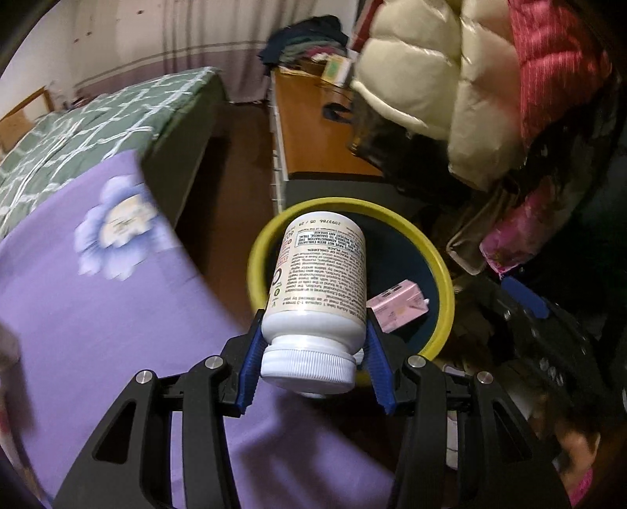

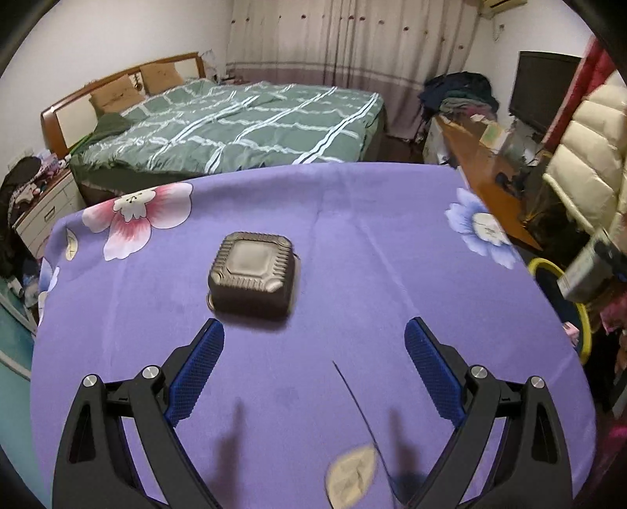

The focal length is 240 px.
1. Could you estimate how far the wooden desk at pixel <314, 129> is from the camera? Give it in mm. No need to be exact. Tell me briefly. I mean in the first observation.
Its depth is about 724 mm.
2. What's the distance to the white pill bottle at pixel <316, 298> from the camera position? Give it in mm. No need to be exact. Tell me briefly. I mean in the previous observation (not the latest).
Maybe 89 mm.
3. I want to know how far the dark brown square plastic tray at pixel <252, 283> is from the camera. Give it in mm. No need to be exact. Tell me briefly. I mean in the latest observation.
160 mm.
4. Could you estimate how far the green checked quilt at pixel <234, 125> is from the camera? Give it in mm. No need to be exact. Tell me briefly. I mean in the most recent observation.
Depth: 898 mm.
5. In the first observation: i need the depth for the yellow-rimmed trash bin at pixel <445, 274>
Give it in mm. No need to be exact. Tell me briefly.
It's roughly 264 mm from the lens.
